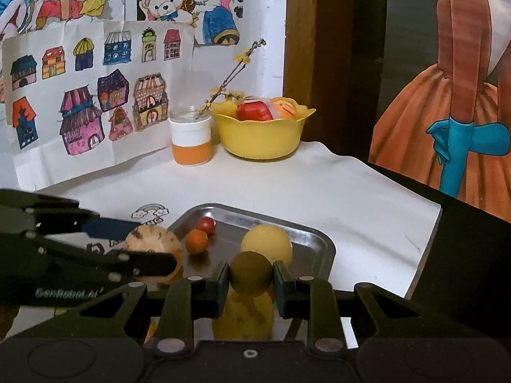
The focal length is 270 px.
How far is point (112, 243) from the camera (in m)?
0.318
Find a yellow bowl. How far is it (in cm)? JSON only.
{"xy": [246, 139], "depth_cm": 49.3}
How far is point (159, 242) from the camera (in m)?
0.197
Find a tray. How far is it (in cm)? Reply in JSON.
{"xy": [314, 249], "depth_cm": 32.6}
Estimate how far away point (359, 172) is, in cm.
51.6
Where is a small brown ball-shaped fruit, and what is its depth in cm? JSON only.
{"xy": [250, 269], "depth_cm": 13.6}
